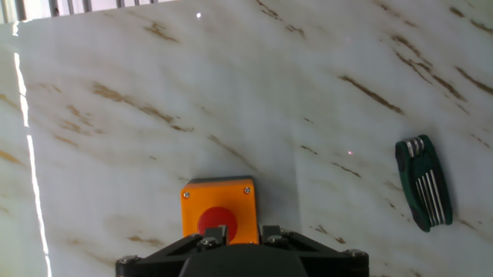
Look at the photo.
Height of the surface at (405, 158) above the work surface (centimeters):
1.7
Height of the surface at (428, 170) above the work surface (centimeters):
1.7
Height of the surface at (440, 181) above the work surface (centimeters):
1.8
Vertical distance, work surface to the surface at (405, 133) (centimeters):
0.0
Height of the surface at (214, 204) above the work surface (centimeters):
6.5
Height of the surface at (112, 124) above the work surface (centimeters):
0.0
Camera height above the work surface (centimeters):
41.8
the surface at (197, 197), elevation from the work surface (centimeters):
6.4
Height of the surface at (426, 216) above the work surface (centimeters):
2.2
